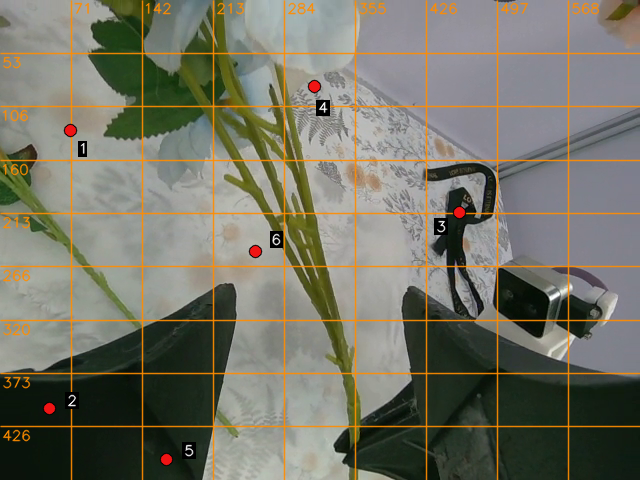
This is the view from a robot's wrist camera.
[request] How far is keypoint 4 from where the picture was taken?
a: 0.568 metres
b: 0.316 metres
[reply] a: 0.568 metres
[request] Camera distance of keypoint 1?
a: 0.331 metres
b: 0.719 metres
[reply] a: 0.331 metres
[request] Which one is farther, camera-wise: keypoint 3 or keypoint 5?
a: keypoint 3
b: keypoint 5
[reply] a: keypoint 3
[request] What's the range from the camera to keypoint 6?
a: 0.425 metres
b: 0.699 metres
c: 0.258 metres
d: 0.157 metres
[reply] a: 0.425 metres
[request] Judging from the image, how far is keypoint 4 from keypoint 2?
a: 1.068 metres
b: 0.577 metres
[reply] b: 0.577 metres
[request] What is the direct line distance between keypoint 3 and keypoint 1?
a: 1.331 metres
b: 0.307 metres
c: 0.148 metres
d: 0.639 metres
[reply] d: 0.639 metres
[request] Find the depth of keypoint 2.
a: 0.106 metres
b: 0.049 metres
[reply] b: 0.049 metres
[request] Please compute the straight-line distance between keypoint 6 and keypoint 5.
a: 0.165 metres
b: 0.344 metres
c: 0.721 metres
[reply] b: 0.344 metres
